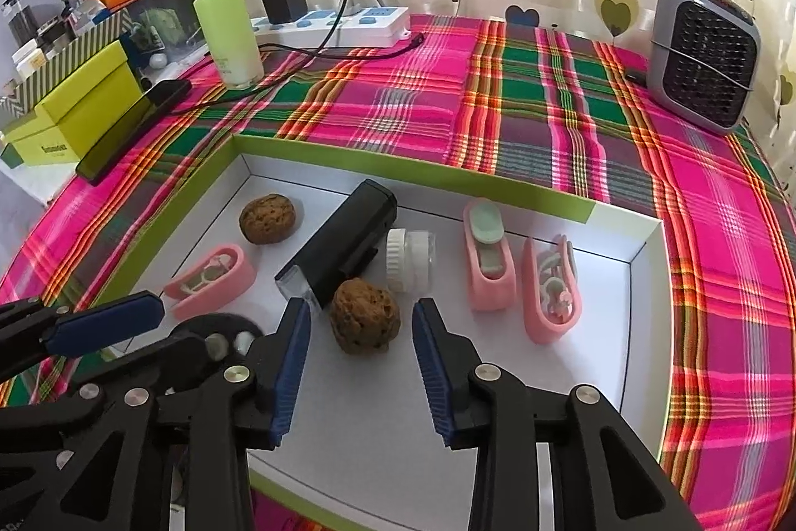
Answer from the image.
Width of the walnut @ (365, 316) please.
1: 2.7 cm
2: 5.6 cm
1
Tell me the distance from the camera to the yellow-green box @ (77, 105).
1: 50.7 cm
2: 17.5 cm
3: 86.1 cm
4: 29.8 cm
4
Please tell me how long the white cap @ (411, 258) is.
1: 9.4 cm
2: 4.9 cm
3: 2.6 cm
3
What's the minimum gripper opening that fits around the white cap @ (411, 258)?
1.8 cm
